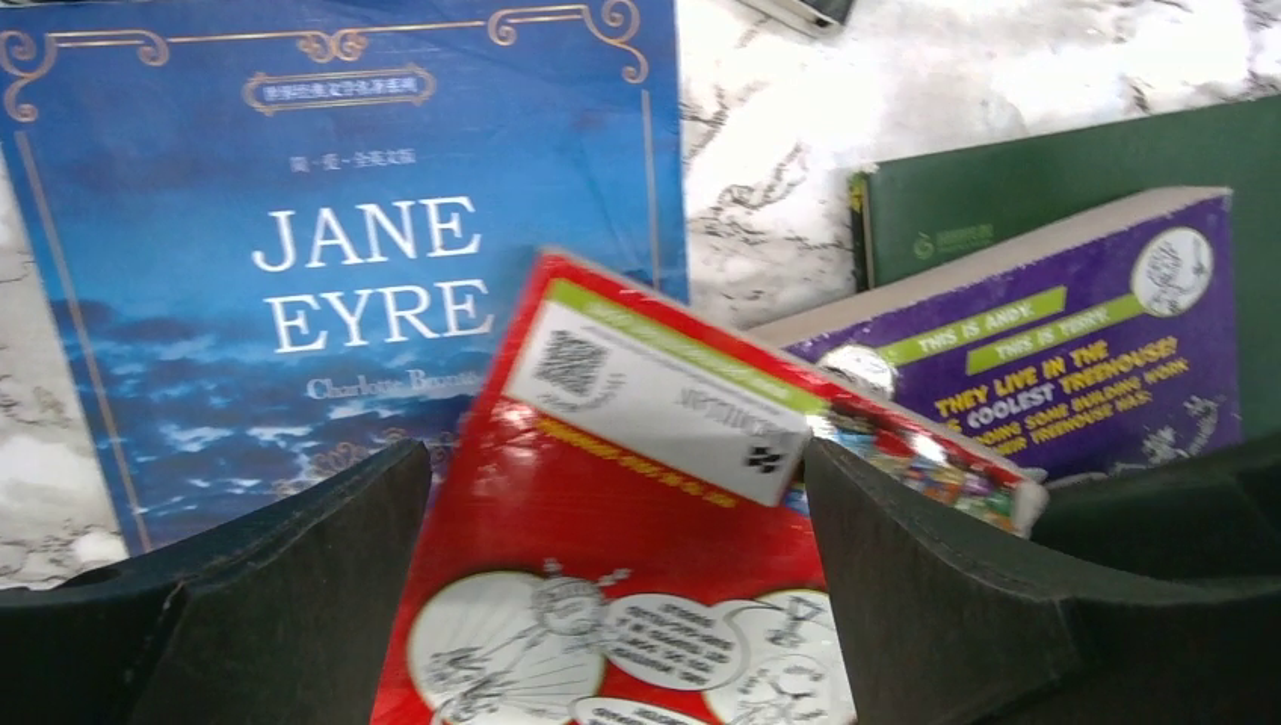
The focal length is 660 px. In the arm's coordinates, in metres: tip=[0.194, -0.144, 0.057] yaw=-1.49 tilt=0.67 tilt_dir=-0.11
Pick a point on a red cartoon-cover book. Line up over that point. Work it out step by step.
Red cartoon-cover book: at (615, 600)
Where the gripper would land: (615, 453)
Offset right in the picture ≈ -0.001 m
Offset up in the picture ≈ -0.037 m
Picture right, in the arm's axes = (cos(yaw), sin(yaw)) = (cos(-1.49), sin(-1.49)) = (0.081, -0.997)
Picture up, in the arm's axes = (-sin(yaw), cos(yaw)) = (0.997, 0.081)
Move = offset right × picture right + offset up × picture up = -0.001 × (0.081, -0.997) + (-0.037) × (0.997, 0.081) = (-0.037, -0.002) m
Target = tip + move = (0.194, -0.144) + (-0.037, -0.002) = (0.157, -0.146) m
Distance to move = √((-0.037)² + (-0.002)²) = 0.037 m
Lined up before moving (within 0.02 m)? 0.037 ≥ 0.02, so no
